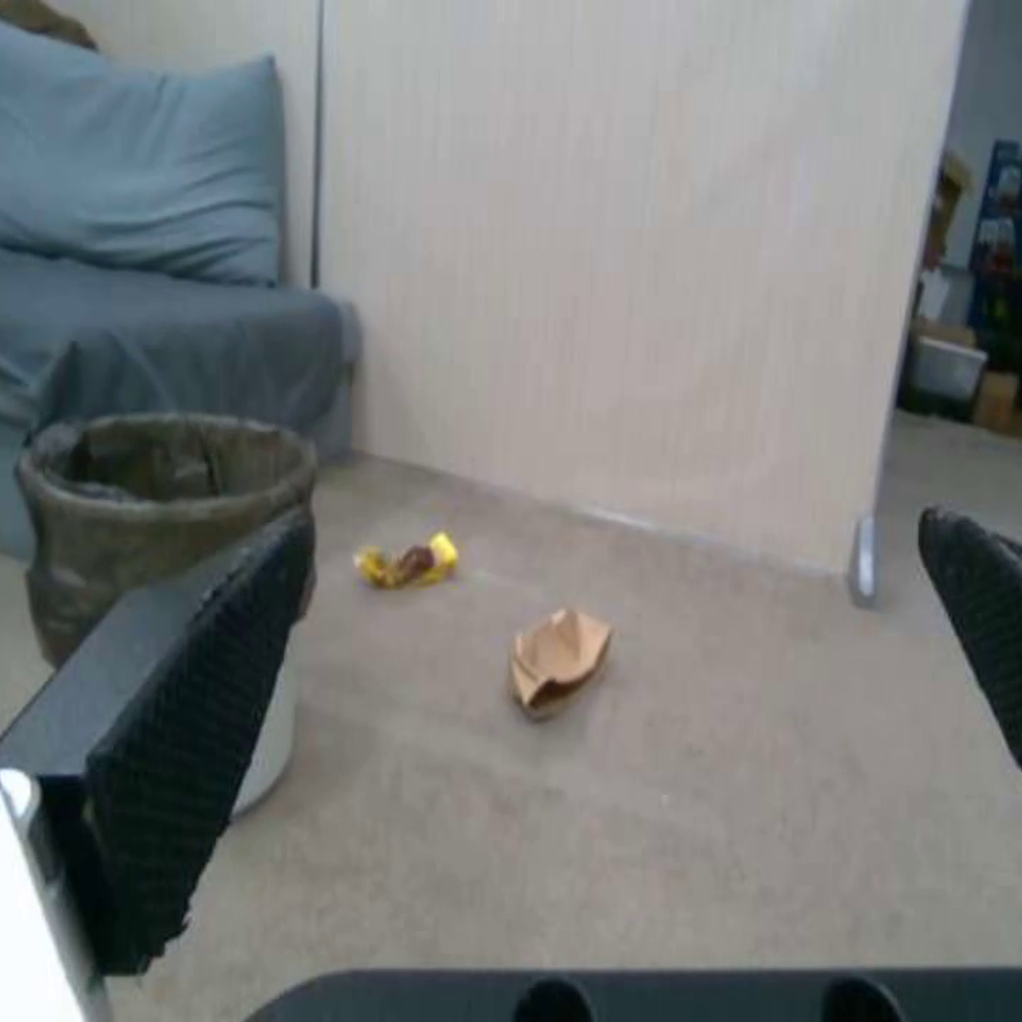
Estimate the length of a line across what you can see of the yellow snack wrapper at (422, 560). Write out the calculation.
Physical size: about 17.3 cm
Edges: (360, 573), (457, 553)
Size in the image = sqrt((457 - 360)^2 + (573 - 553)^2) = 99 px
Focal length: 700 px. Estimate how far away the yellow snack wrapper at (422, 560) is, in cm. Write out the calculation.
Depth = focal length * physical size / size in the image = 700 * 17.3 / 99 = 122.3 cm
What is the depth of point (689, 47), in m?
1.374
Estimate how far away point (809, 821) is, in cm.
77.5
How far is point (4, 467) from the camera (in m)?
1.024
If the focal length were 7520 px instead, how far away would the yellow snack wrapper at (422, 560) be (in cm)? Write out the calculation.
Depth = focal length * physical size / size in the image = 7520 * 17.3 / 99 = 1314.1 cm
